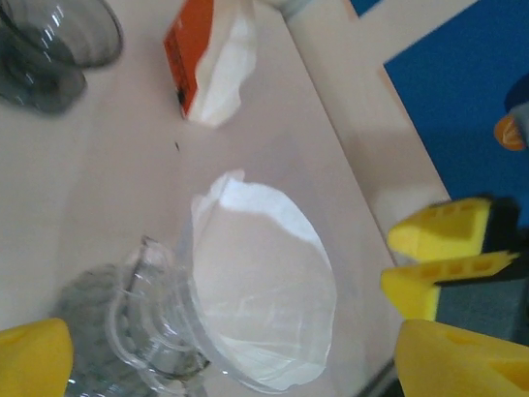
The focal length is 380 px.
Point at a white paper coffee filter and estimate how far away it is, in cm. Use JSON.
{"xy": [263, 277], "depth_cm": 21.4}
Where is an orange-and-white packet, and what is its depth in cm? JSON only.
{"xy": [209, 42], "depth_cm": 41.7}
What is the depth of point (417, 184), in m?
0.722
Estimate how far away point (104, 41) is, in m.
0.339
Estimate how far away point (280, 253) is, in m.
0.221
